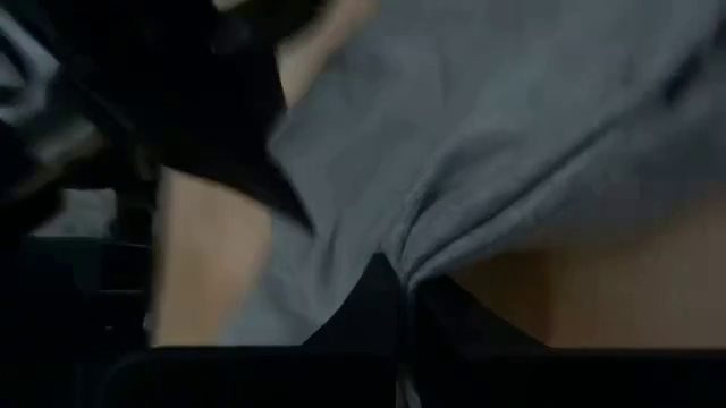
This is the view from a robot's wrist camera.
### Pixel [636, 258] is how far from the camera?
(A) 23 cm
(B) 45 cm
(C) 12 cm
C

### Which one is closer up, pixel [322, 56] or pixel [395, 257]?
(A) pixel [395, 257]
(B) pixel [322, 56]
A

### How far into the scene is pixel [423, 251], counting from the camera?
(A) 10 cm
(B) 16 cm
A

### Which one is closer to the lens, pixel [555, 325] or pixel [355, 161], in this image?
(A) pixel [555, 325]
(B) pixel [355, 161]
A

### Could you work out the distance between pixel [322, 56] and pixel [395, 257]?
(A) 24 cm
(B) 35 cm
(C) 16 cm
C

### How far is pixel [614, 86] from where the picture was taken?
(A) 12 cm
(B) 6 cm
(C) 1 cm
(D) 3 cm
A

